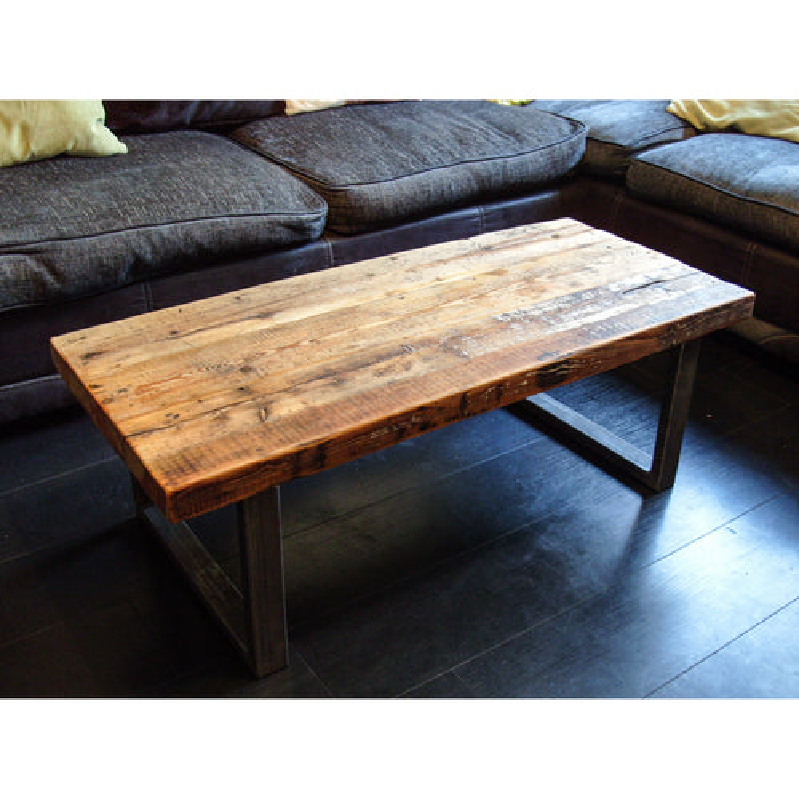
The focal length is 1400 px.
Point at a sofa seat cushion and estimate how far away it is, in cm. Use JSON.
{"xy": [417, 155], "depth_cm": 301.2}
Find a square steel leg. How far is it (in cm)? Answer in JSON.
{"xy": [258, 577], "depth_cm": 214.9}
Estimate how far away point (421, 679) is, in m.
2.197
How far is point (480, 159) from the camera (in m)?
3.060
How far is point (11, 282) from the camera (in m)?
2.518
